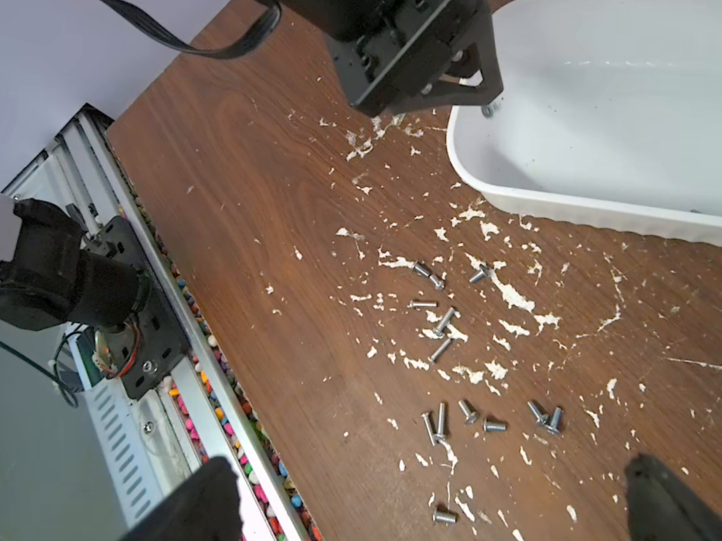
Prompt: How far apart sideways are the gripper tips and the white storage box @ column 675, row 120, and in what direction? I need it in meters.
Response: 0.189 meters right

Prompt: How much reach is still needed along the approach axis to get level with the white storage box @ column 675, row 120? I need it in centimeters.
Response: about 28.6 centimeters

